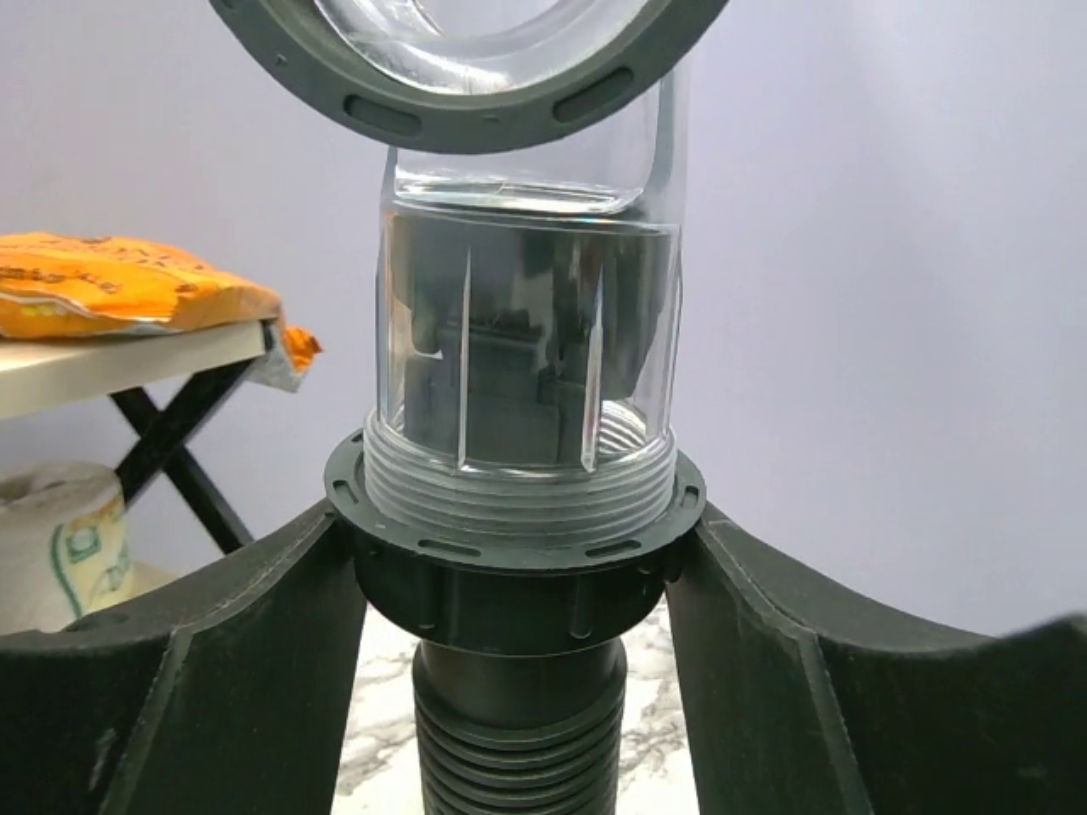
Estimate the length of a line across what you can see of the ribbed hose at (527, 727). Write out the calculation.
True size ≈ 3.9 cm
Edges: (416, 727), (619, 727)
Size in pixels = 619 - 416 = 203 px
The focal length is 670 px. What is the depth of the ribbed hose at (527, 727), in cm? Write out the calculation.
Distance from the camera = focal length × true size / size in pixels = 670 × 3.9 / 203 = 12.9 cm
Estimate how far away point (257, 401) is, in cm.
69.0
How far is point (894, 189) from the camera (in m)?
0.71
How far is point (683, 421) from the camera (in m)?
0.97
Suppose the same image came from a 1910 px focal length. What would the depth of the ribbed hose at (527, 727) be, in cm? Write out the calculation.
Distance from the camera = focal length × true size / size in pixels = 1910 × 3.9 / 203 = 36.7 cm
